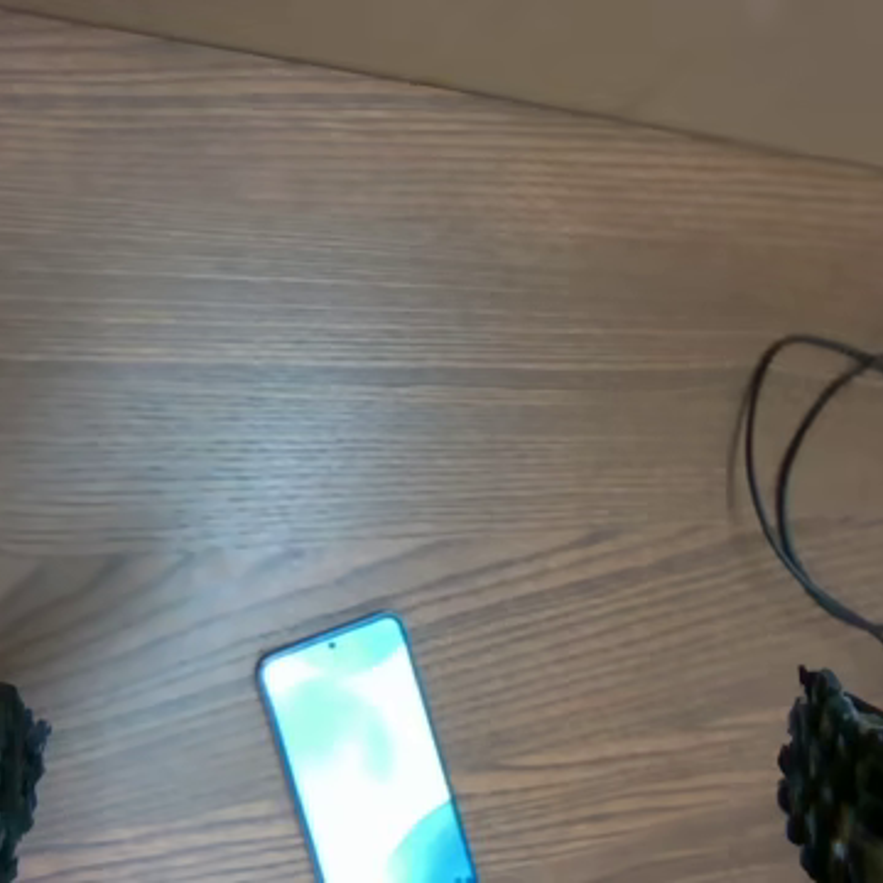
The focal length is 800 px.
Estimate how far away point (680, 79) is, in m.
0.462
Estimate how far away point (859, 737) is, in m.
0.083
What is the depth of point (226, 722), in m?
0.374
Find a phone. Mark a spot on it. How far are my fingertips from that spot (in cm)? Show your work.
Where the fingertips would meet: pixel (411, 725), depth ≈ 9.5 cm
Phone: pixel (364, 773), depth ≈ 38.7 cm
Forward = object depth − fingertip depth = 38.7 − 9.5 = 29.2 cm
Right of the fingertips ≈ -2.6 cm
Down from the fingertips ≈ 12.7 cm
Distance = √(forward² + right² + down²) = √(29.2² + (-2.6)² + 12.7²) = 31.9 cm
